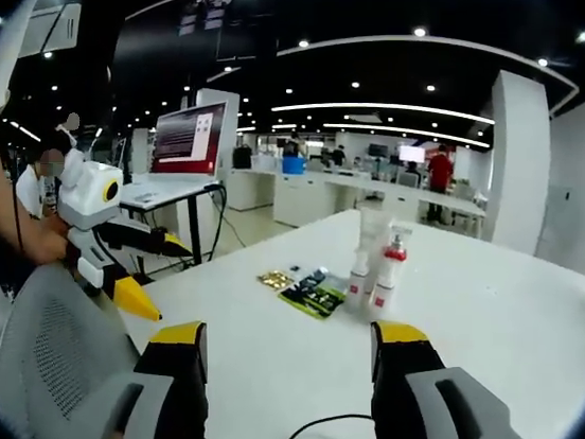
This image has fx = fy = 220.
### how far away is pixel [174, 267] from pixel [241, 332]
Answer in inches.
About 71.6 inches.

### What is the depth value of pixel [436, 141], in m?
About 4.861 meters.

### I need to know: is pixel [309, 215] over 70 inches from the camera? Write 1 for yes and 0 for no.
1

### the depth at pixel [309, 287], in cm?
About 44.9 centimeters.

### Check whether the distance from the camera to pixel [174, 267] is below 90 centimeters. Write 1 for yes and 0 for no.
0

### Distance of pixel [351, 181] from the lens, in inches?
About 114.0 inches.

